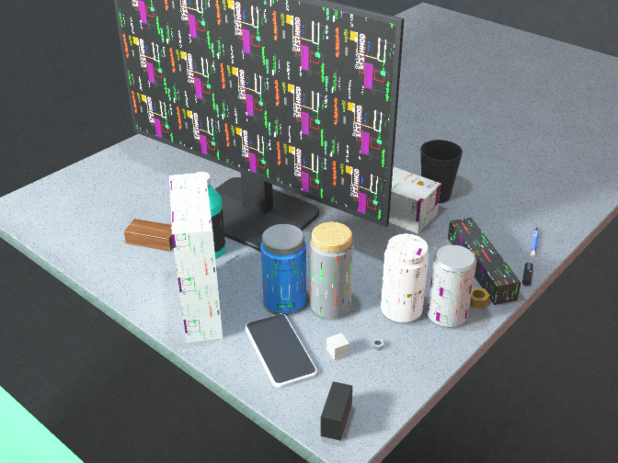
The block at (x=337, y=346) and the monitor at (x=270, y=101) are 43 cm apart.
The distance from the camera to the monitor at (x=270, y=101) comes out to 129 cm.
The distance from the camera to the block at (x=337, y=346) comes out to 115 cm.
